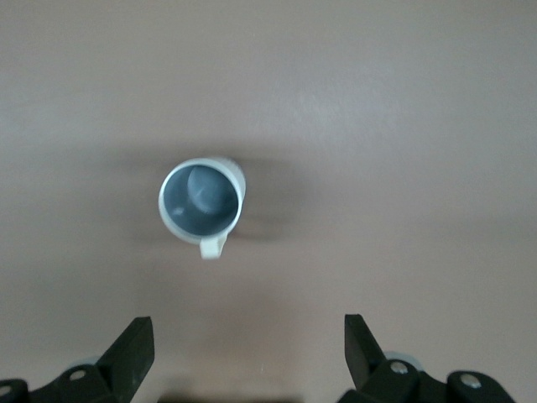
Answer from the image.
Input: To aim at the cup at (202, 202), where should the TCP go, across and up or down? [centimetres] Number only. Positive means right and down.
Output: [-7.5, -3.0]
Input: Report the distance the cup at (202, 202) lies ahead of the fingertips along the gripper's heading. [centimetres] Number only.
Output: 26.3
